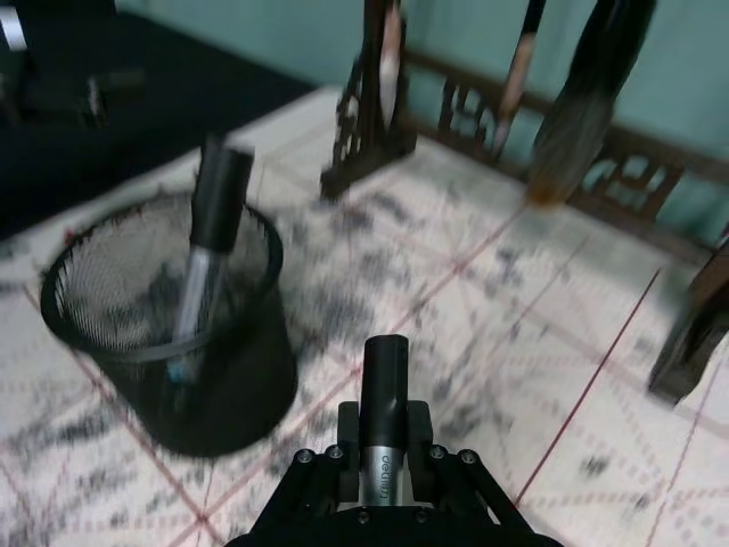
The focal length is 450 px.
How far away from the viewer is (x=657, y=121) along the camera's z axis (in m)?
0.303

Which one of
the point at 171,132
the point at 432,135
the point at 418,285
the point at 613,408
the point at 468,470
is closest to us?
the point at 468,470

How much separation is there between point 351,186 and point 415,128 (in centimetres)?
6.1

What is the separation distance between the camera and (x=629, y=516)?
0.572ft

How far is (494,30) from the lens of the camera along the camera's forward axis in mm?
347

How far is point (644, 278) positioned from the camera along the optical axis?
9.69 inches

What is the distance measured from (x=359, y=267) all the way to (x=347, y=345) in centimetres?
4.8

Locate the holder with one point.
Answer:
(172, 337)

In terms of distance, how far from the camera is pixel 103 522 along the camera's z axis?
0.172 meters

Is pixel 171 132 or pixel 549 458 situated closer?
pixel 549 458

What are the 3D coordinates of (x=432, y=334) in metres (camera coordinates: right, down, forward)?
(0.035, 0.030, 0.223)

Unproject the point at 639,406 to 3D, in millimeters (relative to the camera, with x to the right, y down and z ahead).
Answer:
(125, 60, 201)

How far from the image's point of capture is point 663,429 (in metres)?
0.195

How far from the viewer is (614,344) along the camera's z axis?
8.65 inches

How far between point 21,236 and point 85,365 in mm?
111

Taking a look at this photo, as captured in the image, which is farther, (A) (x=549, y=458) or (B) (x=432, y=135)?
(B) (x=432, y=135)

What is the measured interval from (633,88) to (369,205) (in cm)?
20.3

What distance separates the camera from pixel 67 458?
18.6cm
